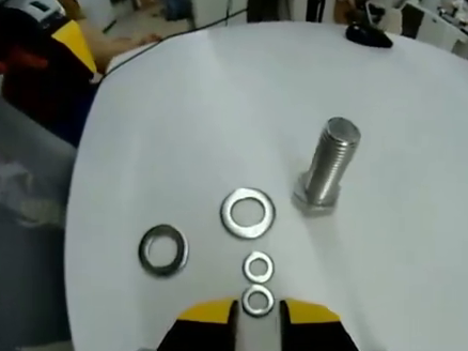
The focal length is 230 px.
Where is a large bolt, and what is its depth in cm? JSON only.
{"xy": [317, 188], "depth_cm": 13.0}
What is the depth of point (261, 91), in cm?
21.5
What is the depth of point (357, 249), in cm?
13.7
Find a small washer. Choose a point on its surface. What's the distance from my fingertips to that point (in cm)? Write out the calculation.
Where the fingertips would meet: pixel (256, 305), depth ≈ 12.5 cm
Small washer: pixel (260, 279), depth ≈ 13.0 cm
Forward = object depth - fingertip depth = 13.0 - 12.5 = 0.5 cm
Right of the fingertips ≈ 0.2 cm
Down from the fingertips ≈ -1.5 cm
Straight-line distance = sqrt(forward^2 + right^2 + down^2) = sqrt(0.5^2 + 0.2^2 + (-1.5)^2) = 1.6 cm
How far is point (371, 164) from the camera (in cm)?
16.9
